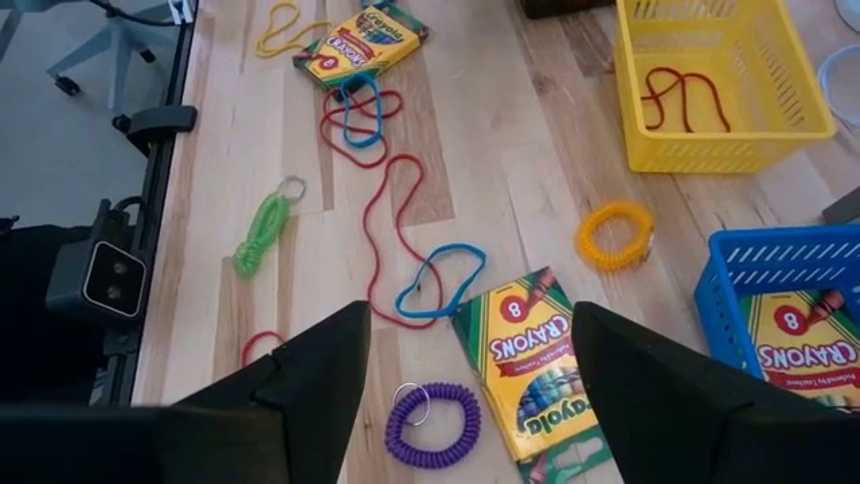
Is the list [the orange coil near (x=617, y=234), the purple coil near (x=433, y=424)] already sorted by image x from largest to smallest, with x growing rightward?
yes
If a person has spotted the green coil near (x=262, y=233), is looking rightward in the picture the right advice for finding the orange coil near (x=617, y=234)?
yes
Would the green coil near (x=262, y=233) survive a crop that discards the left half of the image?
no
